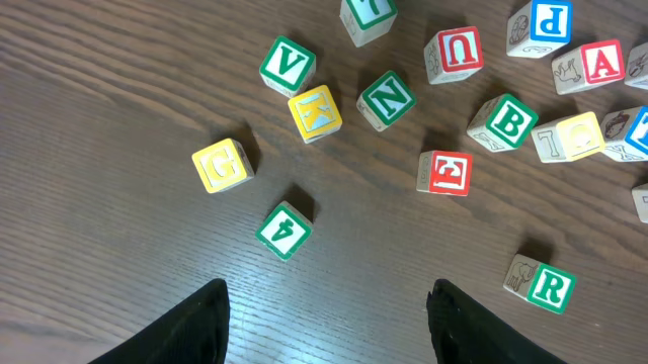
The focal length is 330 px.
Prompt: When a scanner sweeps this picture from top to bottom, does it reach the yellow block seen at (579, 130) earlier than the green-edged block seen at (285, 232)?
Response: yes

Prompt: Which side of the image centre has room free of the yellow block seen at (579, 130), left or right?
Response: left

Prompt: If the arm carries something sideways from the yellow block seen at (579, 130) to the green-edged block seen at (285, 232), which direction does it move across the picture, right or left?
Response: left

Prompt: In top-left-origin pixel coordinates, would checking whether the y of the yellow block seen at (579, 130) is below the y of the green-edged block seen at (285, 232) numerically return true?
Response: yes

